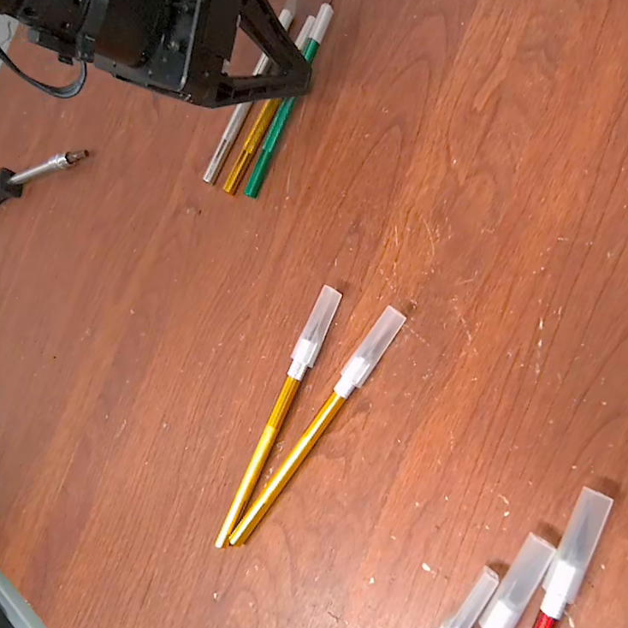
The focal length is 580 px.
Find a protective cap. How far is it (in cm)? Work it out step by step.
Pixel: (594, 504)
Edges: (550, 615), (599, 492)
Apparent span = sqrt((599 - 550)**2 + (615 - 492)**2) = 132 px
Real span ~ 4.7 cm
Distance = focal length * real span / apparent span = 580 * 4.7 / 132 = 20.7 cm
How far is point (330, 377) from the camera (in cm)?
29.7
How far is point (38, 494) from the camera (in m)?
0.397
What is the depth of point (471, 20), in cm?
30.0
